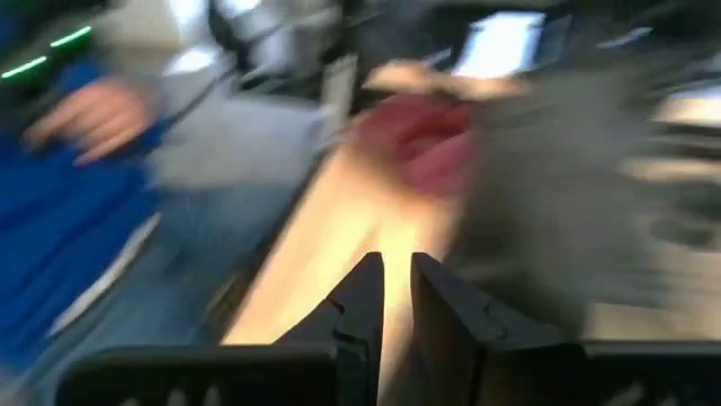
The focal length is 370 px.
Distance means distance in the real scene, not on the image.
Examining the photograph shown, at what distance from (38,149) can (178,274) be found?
0.27 meters

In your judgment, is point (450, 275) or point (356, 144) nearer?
point (450, 275)

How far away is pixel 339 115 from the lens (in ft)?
2.15

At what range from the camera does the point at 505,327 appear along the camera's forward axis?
0.210 ft

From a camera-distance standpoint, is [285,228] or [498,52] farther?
[498,52]

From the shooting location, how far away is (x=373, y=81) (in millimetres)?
740

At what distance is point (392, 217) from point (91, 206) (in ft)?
1.55

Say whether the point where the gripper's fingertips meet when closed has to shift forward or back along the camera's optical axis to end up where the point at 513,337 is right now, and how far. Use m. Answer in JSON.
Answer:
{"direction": "back", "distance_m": 0.049}

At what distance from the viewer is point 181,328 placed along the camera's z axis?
0.53 m

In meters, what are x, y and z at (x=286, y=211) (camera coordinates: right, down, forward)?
(-0.121, 0.011, 0.556)

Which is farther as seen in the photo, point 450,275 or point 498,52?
point 498,52

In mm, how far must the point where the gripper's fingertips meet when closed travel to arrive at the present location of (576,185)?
217

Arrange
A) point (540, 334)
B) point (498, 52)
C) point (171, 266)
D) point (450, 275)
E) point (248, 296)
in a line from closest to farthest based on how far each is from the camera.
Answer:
point (540, 334), point (450, 275), point (248, 296), point (171, 266), point (498, 52)

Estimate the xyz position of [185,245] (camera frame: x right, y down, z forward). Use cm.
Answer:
(-30.7, 6.9, 61.7)

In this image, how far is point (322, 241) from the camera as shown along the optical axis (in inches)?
20.32

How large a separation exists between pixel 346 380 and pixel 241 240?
2.019 feet

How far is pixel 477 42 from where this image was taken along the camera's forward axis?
828mm

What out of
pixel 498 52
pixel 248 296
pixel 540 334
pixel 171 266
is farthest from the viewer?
pixel 498 52

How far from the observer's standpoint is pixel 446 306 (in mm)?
74

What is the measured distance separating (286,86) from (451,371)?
76.4 cm

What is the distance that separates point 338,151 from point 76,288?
45.7 centimetres

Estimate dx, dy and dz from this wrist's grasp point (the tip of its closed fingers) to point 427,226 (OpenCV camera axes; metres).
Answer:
(0.075, 0.012, 0.409)

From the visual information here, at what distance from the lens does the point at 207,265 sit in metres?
0.59

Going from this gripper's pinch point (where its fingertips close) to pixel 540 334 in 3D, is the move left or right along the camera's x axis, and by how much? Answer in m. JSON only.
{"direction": "right", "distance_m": 0.019}

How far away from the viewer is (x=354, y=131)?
2.205ft

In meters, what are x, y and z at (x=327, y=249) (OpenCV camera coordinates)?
(-0.054, 0.062, 0.507)

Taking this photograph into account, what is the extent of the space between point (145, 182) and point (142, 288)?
0.653 ft
